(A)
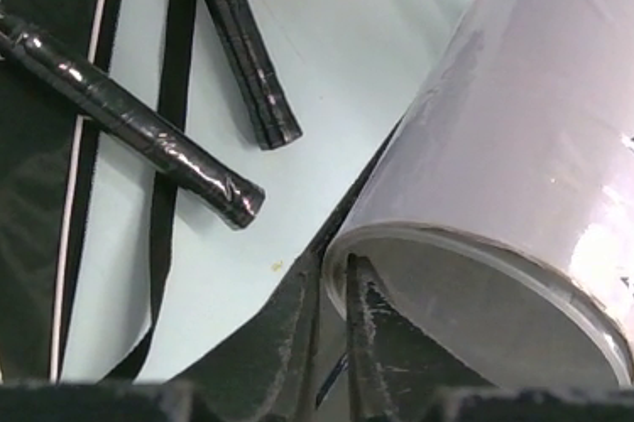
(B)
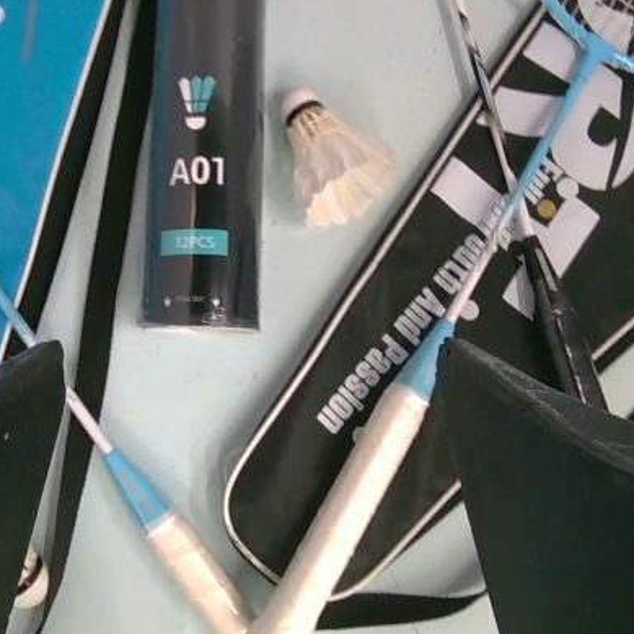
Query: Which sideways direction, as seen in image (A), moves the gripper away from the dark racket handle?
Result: Right
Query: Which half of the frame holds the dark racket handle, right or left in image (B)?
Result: Right
